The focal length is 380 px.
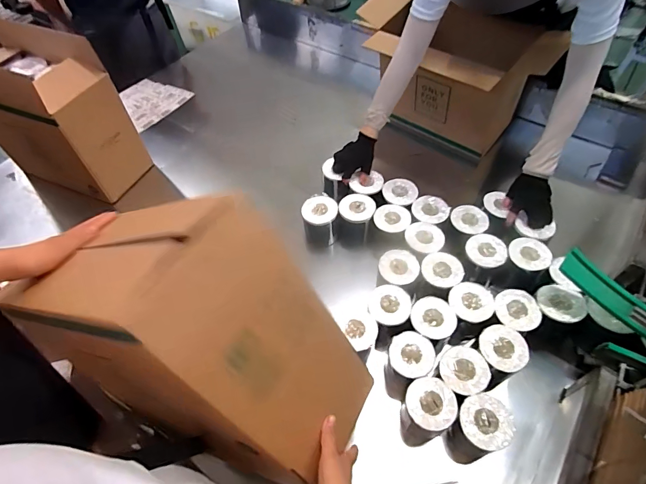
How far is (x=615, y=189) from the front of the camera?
3.701 ft

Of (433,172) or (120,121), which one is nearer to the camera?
(120,121)

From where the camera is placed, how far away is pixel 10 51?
42.23 inches

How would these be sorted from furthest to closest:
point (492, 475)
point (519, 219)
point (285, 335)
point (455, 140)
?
point (455, 140), point (519, 219), point (492, 475), point (285, 335)

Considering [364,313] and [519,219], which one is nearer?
[364,313]

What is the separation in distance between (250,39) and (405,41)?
44.62 inches

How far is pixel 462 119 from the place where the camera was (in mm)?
1137

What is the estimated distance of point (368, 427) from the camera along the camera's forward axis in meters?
0.799

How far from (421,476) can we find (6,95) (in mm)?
1289

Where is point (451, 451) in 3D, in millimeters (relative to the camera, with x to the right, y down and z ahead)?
(257, 418, 763)

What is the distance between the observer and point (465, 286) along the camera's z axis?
0.841 m

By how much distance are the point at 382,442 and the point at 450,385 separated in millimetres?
189

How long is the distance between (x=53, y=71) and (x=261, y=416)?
108.3 cm

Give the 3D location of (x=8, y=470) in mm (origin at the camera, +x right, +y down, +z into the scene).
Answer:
(-212, 154, 257)

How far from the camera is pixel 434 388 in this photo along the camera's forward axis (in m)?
0.729

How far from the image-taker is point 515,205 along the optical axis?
3.086 ft

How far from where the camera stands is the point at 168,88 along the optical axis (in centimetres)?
151.8

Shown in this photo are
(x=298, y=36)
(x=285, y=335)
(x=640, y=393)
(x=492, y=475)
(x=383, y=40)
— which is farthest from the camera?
(x=298, y=36)

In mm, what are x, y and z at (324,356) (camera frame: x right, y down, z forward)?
(1, 169, 565)

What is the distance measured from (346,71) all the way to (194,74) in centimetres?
77.5

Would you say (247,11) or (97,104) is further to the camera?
(247,11)

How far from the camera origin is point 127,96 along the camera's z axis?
150.2cm

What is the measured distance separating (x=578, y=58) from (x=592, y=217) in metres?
0.516
